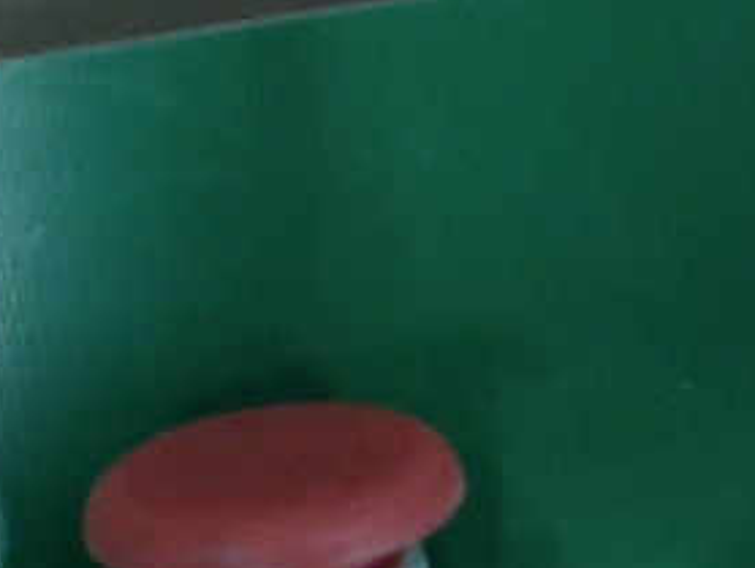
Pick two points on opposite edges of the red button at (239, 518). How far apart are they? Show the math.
Real size ≈ 4.0 cm
Edge pixels: (91, 548), (463, 473)
Size in pixels = √((463 - 91)² + (548 - 473)²) = 379 px
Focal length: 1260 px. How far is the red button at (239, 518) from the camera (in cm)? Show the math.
Distance = focal length · real size / size in pixels = 1260 · 4.0 / 379 = 13.3 cm
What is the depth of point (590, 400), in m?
0.144
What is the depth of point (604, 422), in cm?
14.4
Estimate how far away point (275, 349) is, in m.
0.146
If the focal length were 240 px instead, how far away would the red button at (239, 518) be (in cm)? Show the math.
Distance = focal length · real size / size in pixels = 240 · 4.0 / 379 = 2.5 cm
